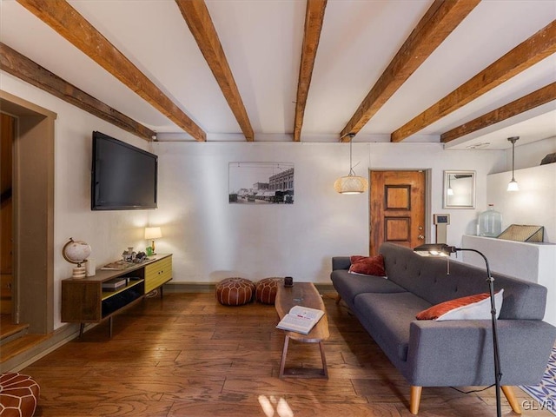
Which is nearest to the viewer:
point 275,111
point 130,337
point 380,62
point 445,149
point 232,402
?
point 232,402

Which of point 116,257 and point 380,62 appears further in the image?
point 116,257

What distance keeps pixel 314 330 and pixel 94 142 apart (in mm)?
2857

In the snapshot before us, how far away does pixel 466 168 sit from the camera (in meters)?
4.07

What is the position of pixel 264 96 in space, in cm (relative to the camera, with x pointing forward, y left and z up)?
(275, 15, 125)

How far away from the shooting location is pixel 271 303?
3488mm

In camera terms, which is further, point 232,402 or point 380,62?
point 380,62

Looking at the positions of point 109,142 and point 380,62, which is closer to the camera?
point 380,62

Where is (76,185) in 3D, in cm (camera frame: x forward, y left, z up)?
(267, 219, 25)

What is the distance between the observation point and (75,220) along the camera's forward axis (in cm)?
266

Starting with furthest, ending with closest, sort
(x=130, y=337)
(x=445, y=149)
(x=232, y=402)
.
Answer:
(x=445, y=149), (x=130, y=337), (x=232, y=402)

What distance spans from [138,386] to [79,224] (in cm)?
183

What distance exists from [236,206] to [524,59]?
356cm

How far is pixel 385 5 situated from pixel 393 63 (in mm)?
599

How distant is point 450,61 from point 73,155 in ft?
12.3

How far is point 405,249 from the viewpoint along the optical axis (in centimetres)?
312

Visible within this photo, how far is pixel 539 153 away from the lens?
11.2ft

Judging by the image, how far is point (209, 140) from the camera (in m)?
4.12

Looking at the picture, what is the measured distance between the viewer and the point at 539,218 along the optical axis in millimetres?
3127

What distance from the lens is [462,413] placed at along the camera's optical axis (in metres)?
1.67

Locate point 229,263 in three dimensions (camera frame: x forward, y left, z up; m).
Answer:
(4.09, 0.80, -0.92)

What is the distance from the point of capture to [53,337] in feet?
7.80

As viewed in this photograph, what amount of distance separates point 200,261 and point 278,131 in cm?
250
